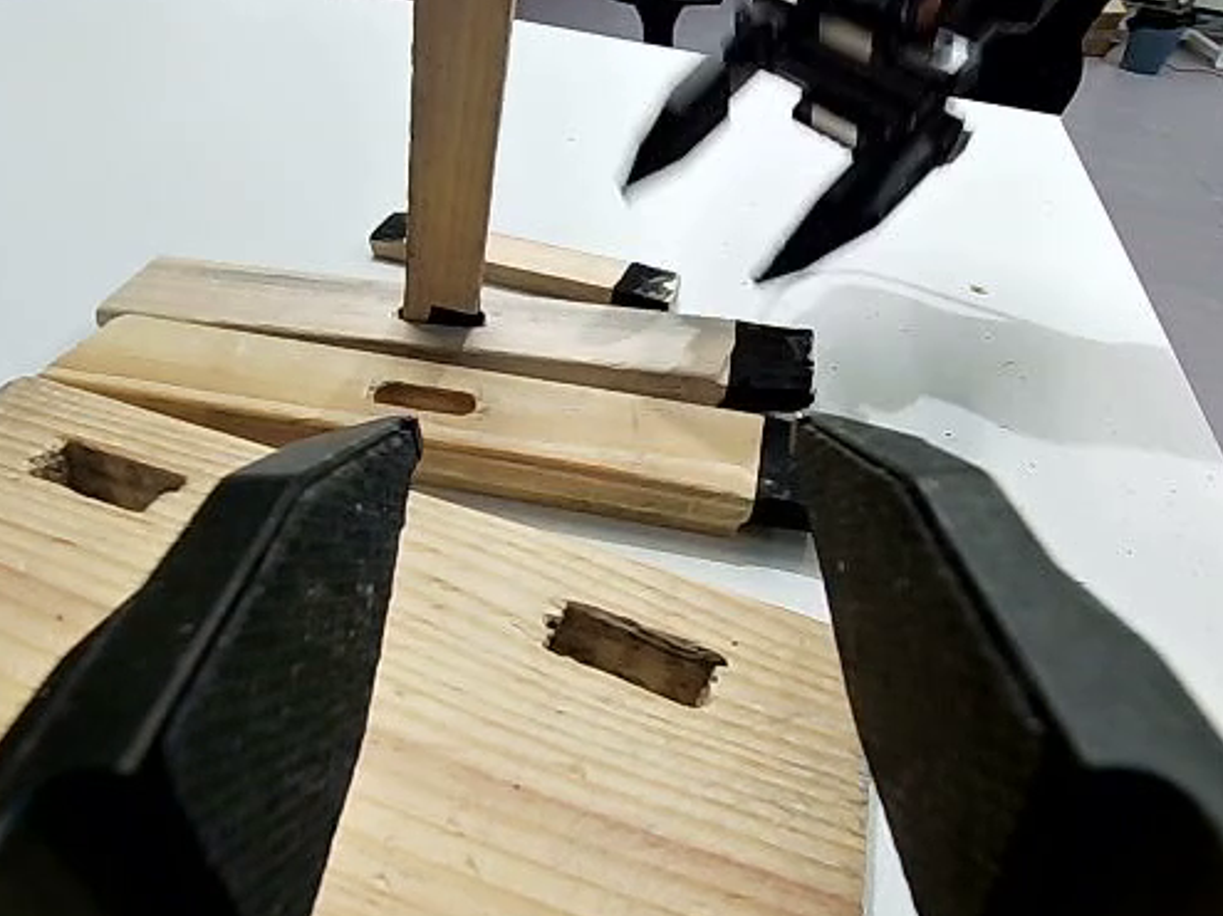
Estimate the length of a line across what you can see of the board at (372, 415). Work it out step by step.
Real size ~ 22.2 cm
Edge pixels: (54, 364), (785, 482)
Apparent size = sqrt((785 - 54)**2 + (482 - 364)**2) = 740 px
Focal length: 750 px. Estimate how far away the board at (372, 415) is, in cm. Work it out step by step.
Depth = focal length * real size / apparent size = 750 * 22.2 / 740 = 22.5 cm
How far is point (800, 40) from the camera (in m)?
0.25
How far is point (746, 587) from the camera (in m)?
0.21
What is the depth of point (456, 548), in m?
0.18
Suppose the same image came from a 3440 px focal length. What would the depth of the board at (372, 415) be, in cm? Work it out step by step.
Depth = focal length * real size / apparent size = 3440 * 22.2 / 740 = 103.2 cm
